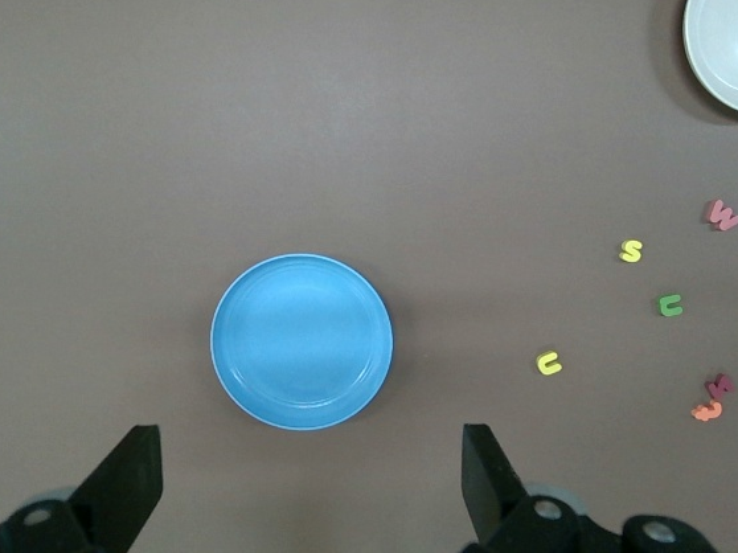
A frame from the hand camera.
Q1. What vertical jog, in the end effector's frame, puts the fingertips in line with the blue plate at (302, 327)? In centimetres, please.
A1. 6.9 down

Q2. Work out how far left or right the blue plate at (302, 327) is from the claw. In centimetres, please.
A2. 3.9 left

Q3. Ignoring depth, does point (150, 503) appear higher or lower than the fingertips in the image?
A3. lower

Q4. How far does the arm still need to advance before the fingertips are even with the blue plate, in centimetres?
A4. 40.5

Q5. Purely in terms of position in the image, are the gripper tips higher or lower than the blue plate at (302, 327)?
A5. lower

